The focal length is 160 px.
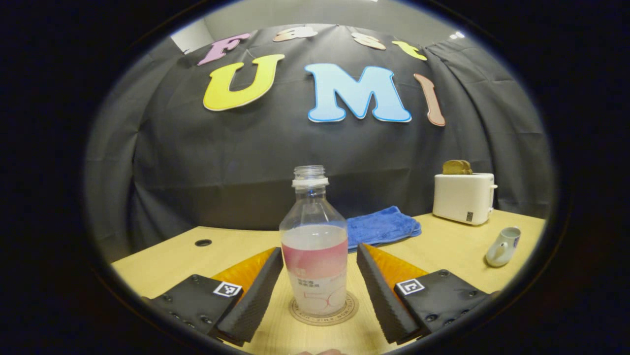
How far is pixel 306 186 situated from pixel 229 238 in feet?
1.384

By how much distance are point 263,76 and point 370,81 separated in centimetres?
40.8

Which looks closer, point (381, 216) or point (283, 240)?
point (283, 240)

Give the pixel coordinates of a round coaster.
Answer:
(324,321)

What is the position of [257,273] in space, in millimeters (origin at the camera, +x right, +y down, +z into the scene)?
(-42, 77, 92)

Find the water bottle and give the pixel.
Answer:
(314, 241)

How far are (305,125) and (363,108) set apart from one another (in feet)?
0.695

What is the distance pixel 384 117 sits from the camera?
460mm

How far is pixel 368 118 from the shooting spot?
46.2 centimetres

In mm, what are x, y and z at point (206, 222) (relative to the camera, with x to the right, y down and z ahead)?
(-400, 172, 466)

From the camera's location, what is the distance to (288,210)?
46.7cm

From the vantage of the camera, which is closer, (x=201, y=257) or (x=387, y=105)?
(x=201, y=257)

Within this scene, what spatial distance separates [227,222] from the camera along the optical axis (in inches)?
18.42

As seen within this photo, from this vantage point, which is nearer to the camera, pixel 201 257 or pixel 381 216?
pixel 201 257

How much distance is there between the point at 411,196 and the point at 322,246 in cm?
49.9

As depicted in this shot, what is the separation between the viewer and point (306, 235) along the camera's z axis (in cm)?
11.2

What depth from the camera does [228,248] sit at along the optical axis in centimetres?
33.7

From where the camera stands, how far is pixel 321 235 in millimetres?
111

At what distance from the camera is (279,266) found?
126 millimetres
